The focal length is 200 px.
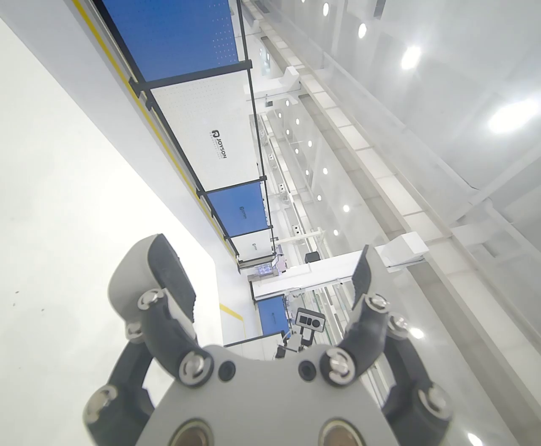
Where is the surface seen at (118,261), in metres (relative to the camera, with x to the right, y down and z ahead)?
(-0.245, 0.042, 0.310)

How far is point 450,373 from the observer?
8.890 ft

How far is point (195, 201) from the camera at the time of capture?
2380mm

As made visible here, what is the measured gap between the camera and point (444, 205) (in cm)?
256.8

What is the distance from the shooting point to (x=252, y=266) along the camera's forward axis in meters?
4.188

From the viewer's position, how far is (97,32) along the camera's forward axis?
123.7 centimetres

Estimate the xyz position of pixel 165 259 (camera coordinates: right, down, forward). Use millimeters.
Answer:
(-53, 13, 98)

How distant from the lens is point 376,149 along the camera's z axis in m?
3.487

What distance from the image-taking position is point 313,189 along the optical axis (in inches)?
220.30

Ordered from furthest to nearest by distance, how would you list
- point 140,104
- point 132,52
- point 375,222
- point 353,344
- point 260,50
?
point 260,50 → point 375,222 → point 140,104 → point 132,52 → point 353,344

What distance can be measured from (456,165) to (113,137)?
3.502 meters

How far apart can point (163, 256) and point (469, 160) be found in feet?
10.655

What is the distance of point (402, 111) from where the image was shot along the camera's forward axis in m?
2.806

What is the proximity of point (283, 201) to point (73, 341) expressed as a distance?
526.5cm

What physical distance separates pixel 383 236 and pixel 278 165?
3.435 m

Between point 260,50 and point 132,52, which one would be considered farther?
point 260,50

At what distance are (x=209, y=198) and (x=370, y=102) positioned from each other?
10.782 feet

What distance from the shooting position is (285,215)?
17.061 feet

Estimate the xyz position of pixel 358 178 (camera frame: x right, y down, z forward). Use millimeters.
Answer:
(1887, -1190, 3968)

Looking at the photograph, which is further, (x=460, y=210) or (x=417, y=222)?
(x=417, y=222)

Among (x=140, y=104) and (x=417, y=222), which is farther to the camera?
(x=417, y=222)

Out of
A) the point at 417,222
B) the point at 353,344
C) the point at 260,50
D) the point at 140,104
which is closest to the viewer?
the point at 353,344

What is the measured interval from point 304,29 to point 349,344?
23.219 ft
